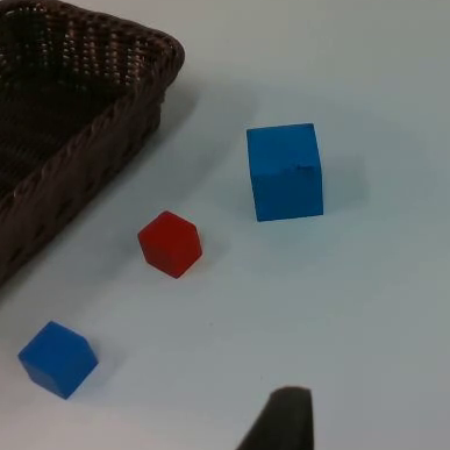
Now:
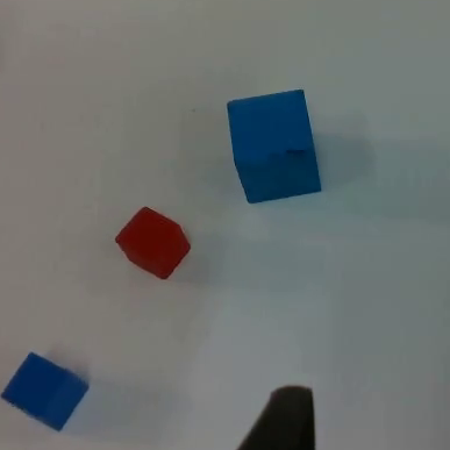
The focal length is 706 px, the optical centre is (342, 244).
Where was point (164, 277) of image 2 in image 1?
[176, 276]
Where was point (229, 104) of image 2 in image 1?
[248, 130]
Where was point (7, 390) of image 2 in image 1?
[25, 350]
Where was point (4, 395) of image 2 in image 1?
[21, 356]
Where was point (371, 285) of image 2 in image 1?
[365, 290]
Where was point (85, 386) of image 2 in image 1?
[95, 360]
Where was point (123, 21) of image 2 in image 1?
hidden
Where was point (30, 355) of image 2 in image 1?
[51, 323]
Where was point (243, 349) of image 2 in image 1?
[245, 337]
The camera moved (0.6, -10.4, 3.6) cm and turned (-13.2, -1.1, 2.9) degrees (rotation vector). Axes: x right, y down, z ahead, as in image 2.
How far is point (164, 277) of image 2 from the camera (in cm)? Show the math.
Match in image 1: (176, 276)
Lens distortion: small
With the camera's turn undone = (176, 276) rotated by (13.2, 1.1, -2.9) degrees = (186, 120)
Disparity in y = 120 - 277 = -157 px
Pixels from centre = 120 - 244 = -124 px
Depth = (focal length × move down - pixels from centre × move ahead) / disparity = (706 × (-10.4) - (-124) × 3.6) / (-157) = (-7342.4 - (-446.4)) / (-157) = -6896 / (-157) = 43.9 cm
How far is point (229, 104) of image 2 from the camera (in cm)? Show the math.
Match in image 1: (248, 130)
Lens distortion: small
With the camera's turn undone = (248, 130) rotated by (13.2, 1.1, -2.9) degrees = (246, -41)
Disparity in y = -41 - 104 = -145 px
Pixels from centre = -41 - 244 = -285 px
Depth = (focal length × move down - pixels from centre × move ahead) / disparity = (706 × (-10.4) - (-285) × 3.6) / (-145) = (-7342.4 - (-1026)) / (-145) = -6316.4 / (-145) = 43.6 cm
